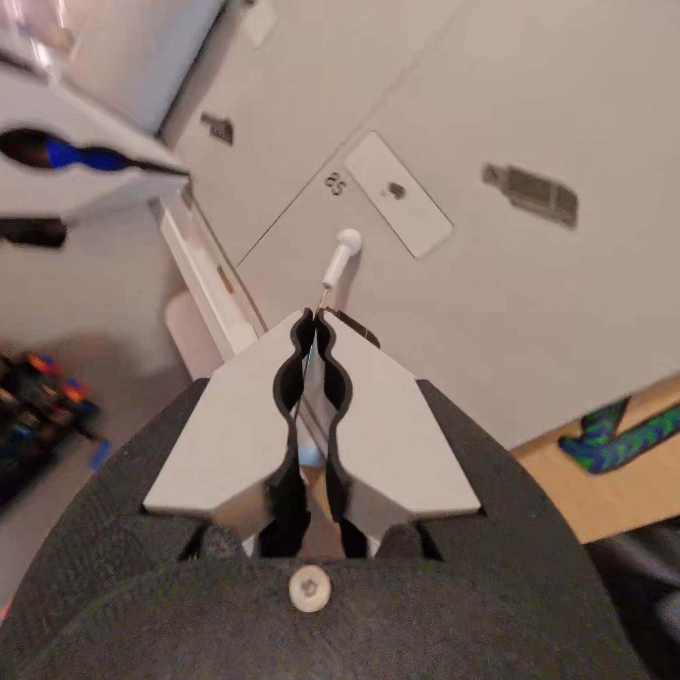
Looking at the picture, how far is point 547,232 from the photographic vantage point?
0.115 meters

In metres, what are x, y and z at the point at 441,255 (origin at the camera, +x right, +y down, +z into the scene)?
(0.036, -0.030, 0.130)

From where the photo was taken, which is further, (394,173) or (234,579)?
(394,173)

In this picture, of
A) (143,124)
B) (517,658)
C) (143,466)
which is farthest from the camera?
(143,124)

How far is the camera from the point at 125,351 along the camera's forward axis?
12.92 inches

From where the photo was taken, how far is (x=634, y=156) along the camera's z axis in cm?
10.5

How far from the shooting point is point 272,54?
6.35 inches

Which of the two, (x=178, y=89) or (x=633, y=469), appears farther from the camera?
(x=178, y=89)

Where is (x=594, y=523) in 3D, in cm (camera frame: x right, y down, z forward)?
(7.7, 5.6, 11.2)

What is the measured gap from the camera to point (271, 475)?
0.068 metres

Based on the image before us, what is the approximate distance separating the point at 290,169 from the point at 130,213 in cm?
33.3

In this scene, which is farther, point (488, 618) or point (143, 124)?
point (143, 124)

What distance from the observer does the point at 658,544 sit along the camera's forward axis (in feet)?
0.710

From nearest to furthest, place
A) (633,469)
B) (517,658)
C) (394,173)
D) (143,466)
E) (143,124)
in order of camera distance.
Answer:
1. (517,658)
2. (143,466)
3. (633,469)
4. (394,173)
5. (143,124)

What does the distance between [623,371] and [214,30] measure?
234 millimetres

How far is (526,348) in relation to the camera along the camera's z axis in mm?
118

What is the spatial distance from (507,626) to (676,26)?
148mm

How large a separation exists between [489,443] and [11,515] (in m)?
0.367

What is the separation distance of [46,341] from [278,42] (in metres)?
0.331

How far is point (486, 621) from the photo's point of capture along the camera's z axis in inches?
1.86

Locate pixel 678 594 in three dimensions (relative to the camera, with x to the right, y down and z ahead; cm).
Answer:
(20.0, 15.3, 22.3)

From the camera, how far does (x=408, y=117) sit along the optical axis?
0.135 m

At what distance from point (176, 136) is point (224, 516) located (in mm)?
211
